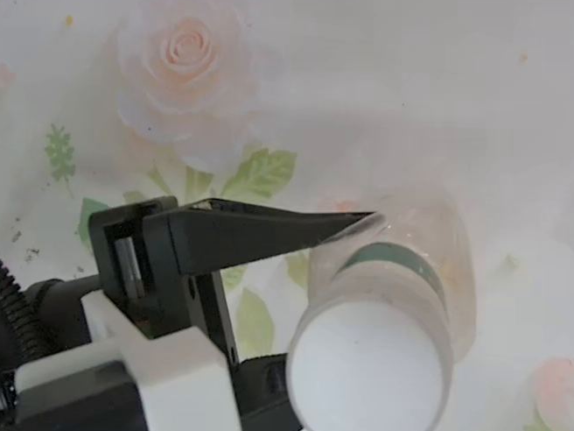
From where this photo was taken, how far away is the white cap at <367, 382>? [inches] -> From the lens, the white cap at <367, 382> is about 5.3 inches away.
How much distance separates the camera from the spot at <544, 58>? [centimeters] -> The z-distance from the camera to the spot at <544, 58> is 33.8 centimeters.
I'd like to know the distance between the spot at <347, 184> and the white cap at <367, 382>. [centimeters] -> Straight-line distance, the spot at <347, 184> to the white cap at <367, 382>: 23.9 centimeters.
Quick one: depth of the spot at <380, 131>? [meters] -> The camera sees the spot at <380, 131> at a depth of 0.362 meters.
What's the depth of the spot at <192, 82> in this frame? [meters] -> The camera sees the spot at <192, 82> at a depth of 0.393 meters.
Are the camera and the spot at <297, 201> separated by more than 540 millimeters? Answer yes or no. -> No
